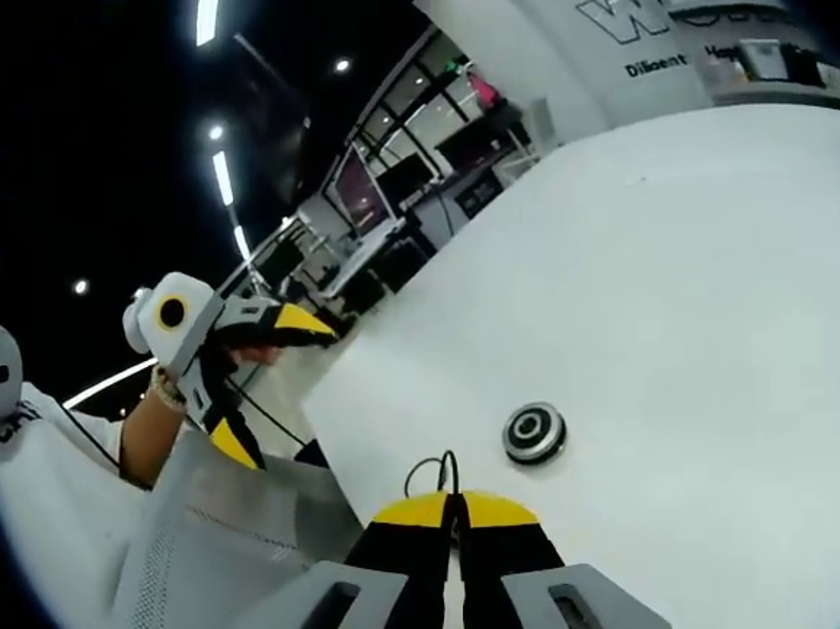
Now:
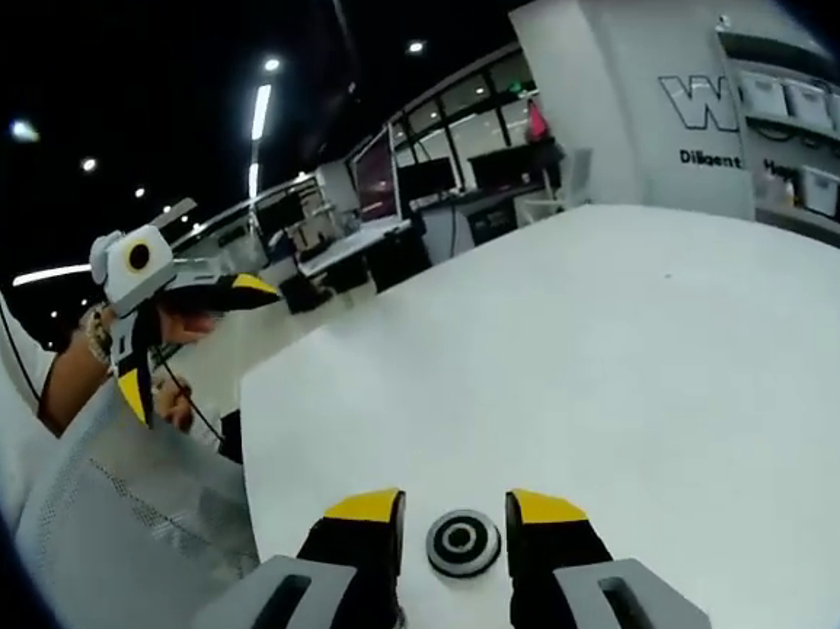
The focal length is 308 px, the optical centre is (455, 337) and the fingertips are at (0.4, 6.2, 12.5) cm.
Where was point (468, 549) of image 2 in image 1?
[536, 433]
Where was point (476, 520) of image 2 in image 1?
[541, 409]
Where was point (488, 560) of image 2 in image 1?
[554, 441]
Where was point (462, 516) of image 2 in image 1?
[529, 408]
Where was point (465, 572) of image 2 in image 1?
[537, 456]
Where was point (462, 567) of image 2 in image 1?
[533, 450]
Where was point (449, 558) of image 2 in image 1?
[521, 445]
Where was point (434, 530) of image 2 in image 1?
[505, 428]
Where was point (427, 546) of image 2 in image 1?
[503, 441]
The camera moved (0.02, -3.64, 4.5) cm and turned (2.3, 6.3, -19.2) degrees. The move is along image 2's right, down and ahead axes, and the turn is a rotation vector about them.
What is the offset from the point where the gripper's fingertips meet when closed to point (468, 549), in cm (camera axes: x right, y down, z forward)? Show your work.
In image 1: (536, 433)
Lens distortion: too large to triangulate
Estimated depth ~ 13.9 cm
Right of the camera ~ 0.7 cm
Down from the camera ~ 11.5 cm
Offset = (right, down, depth) - fingertips = (0.7, 11.5, 13.9) - (0.4, 6.2, 12.5) = (0.3, 5.3, 1.4) cm
Is that point where the fingertips would close? no
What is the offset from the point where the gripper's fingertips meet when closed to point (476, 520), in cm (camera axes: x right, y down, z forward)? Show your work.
In image 1: (541, 409)
Lens distortion: too large to triangulate
Estimated depth ~ 15.5 cm
Right of the camera ~ 1.2 cm
Down from the camera ~ 10.5 cm
Offset = (right, down, depth) - fingertips = (1.2, 10.5, 15.5) - (0.4, 6.2, 12.5) = (0.8, 4.3, 3.0) cm
Is that point where the fingertips would close? no
